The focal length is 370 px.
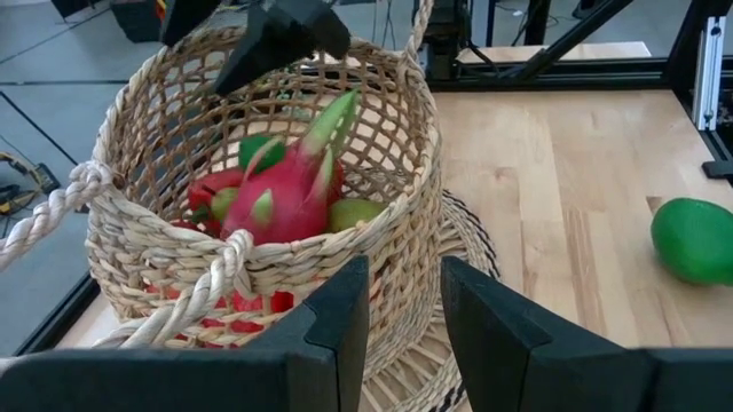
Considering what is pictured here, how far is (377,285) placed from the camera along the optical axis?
23.2 centimetres

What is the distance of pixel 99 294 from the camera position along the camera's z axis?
46.3cm

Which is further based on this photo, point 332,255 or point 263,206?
point 263,206

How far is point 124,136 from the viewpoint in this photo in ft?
0.909

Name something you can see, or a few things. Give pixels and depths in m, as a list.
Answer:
- pink dragon fruit [286, 196]: 0.303 m

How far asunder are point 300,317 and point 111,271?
24.4 cm

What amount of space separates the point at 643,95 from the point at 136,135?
68.9 cm

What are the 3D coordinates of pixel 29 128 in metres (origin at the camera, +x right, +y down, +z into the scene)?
(-2.556, -0.607, 2.756)

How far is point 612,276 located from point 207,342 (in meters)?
0.370

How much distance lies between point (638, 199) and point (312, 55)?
40.3cm

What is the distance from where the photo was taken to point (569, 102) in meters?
0.589

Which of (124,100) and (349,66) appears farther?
(349,66)

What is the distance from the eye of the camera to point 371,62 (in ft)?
1.126

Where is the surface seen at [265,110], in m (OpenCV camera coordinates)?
(-0.130, -0.123, 0.460)

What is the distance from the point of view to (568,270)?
379mm

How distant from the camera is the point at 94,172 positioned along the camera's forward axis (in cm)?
20.3

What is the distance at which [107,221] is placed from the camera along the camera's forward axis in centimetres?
22.6
